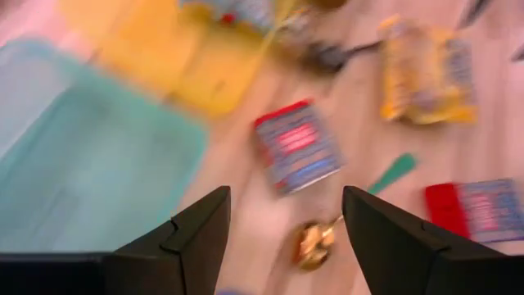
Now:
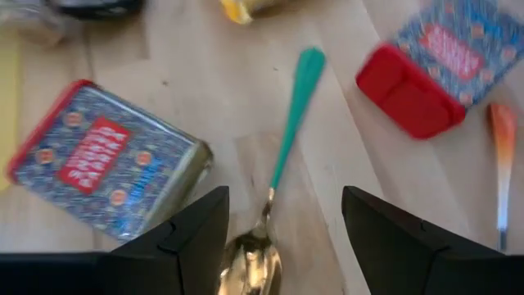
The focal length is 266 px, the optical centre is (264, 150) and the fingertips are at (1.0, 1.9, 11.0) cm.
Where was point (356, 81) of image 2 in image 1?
[425, 189]
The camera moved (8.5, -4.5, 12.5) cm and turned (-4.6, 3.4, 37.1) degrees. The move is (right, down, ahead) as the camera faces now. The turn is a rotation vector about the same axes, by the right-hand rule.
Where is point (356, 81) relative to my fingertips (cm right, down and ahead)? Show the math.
Match in image 1: (425, 189)
Lens distortion: small
Corrected for the turn = (425, 189) rotated by (4.6, -3.4, -37.1) degrees = (391, 71)
Shift in x = 391 - 356 = 35 px
Pixels from centre = 391 - 264 = 127 px
Depth = (focal length × move right - pixels from centre × move ahead) / shift = (266 × 8.5 - 127 × 12.5) / 35 = (2261 - 1587.5) / 35 = 673.5 / 35 = 19.2 cm
Right of the camera = (x - centre x) × depth / focal length = (356 - 264) × 19.2 / 266 = 6.6 cm
Down from the camera = (y - centre y) × depth / focal length = (81 - 150) × 19.2 / 266 = -5.0 cm
From the fingertips = (right, down, depth) - fingertips = (6.6, -5.0, 19.2) - (1.0, 1.9, 11.0) = (5.6, -6.9, 8.2) cm
Would closing now pinch that exact spot? no
